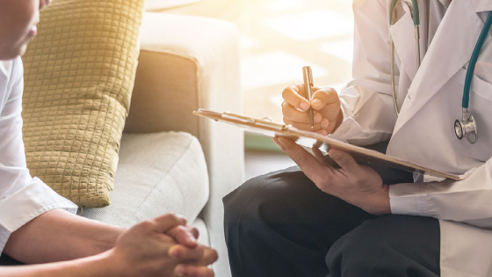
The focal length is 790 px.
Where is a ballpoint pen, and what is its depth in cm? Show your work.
Pixel: (308, 91)
Edge pixels: (307, 66), (312, 127)
Size in pixels = sqrt((312 - 307)^2 + (127 - 66)^2) = 61 px
Physical size ≈ 8.4 cm
Depth = focal length * physical size / size in pixels = 790 * 8.4 / 61 = 108.8 cm
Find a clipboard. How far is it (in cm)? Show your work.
Pixel: (320, 141)
Edge pixels: (193, 112), (459, 178)
Size in pixels = sqrt((459 - 193)^2 + (178 - 112)^2) = 274 px
Physical size ≈ 30.9 cm
Depth = focal length * physical size / size in pixels = 790 * 30.9 / 274 = 89.1 cm
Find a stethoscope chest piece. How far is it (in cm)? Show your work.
Pixel: (466, 127)
Edge pixels: (463, 110), (470, 142)
Size in pixels = sqrt((470 - 463)^2 + (142 - 110)^2) = 33 px
Physical size ≈ 4.1 cm
Depth = focal length * physical size / size in pixels = 790 * 4.1 / 33 = 98.2 cm
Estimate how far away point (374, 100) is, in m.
1.129
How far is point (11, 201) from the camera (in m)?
0.952
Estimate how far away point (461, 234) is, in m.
0.926
